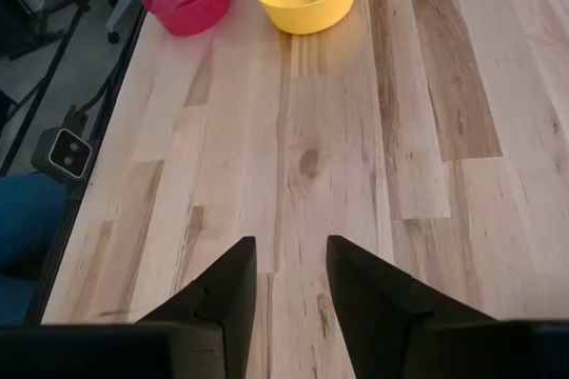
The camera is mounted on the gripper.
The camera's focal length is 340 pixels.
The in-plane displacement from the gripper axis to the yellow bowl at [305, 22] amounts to 3 centimeters right and 10 centimeters up.
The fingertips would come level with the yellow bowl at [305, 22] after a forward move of 32 centimeters.
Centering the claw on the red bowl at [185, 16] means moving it 11 centimeters left and 11 centimeters up.
